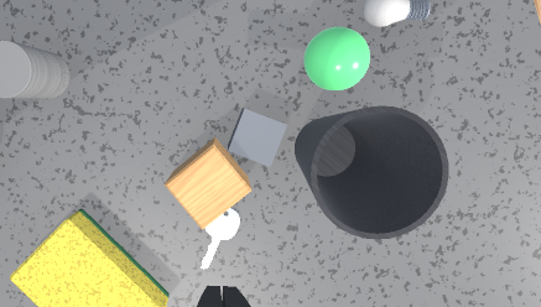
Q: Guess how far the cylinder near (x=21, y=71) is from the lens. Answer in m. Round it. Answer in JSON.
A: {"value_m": 0.22}
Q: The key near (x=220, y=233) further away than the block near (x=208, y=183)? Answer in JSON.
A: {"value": true}
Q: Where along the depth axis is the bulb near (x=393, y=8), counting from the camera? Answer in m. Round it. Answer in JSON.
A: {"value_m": 0.28}
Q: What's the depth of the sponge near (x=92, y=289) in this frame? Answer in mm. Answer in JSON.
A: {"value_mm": 275}
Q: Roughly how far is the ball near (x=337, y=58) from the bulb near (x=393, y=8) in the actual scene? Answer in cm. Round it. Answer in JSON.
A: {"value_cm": 6}
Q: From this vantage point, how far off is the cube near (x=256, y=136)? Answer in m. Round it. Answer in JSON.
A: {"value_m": 0.28}
